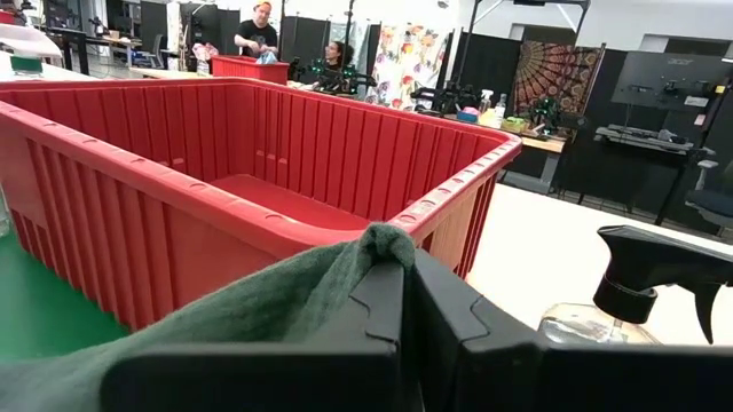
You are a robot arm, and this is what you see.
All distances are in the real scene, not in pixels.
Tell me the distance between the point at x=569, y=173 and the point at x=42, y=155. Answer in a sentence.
The estimated distance from the point at x=42, y=155 to the point at x=569, y=173 is 314.5 centimeters.

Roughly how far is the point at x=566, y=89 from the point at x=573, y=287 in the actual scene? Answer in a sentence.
The point at x=573, y=287 lies at a distance from the point at x=566, y=89 of about 300.2 centimeters.

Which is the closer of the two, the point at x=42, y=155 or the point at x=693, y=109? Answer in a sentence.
Between the point at x=42, y=155 and the point at x=693, y=109, the one closer to the camera is the point at x=42, y=155.

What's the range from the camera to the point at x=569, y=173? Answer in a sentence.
In camera coordinates, the point at x=569, y=173 has a depth of 285.5 centimeters.

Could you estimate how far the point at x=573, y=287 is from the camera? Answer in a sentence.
The point at x=573, y=287 appears at a camera distance of 55.9 centimeters.

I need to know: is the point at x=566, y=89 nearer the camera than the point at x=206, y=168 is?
No.

